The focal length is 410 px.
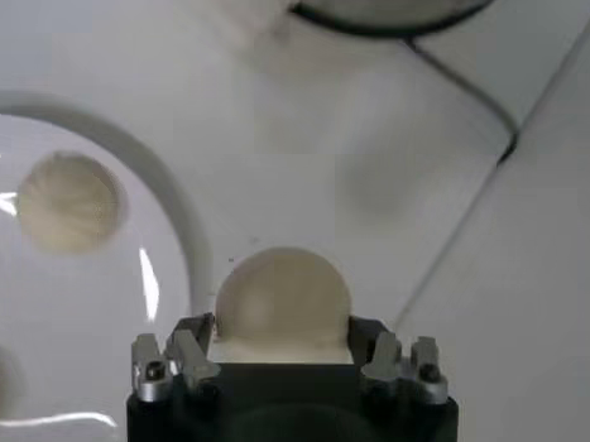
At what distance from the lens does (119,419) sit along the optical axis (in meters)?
0.432

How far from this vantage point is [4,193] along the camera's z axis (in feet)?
1.191

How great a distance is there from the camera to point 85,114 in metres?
0.381

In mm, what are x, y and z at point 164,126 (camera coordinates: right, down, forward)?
(-132, -95, 408)

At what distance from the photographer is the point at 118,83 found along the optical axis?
387 millimetres

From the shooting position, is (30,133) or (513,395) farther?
(513,395)

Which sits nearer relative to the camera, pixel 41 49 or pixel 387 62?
pixel 41 49

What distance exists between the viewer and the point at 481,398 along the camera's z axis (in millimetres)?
589

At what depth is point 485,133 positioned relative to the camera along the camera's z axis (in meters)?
0.535

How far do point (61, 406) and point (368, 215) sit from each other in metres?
0.397

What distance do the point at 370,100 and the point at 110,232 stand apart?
318 mm

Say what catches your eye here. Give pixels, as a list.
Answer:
- baozi (282,298)

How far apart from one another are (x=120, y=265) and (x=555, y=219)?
0.558 metres

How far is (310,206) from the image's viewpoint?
472 mm

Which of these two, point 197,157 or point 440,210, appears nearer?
point 197,157

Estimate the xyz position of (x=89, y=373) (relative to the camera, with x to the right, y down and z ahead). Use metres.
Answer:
(-0.217, 0.160, 0.414)

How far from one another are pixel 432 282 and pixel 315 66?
300 mm

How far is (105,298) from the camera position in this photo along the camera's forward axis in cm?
40.9
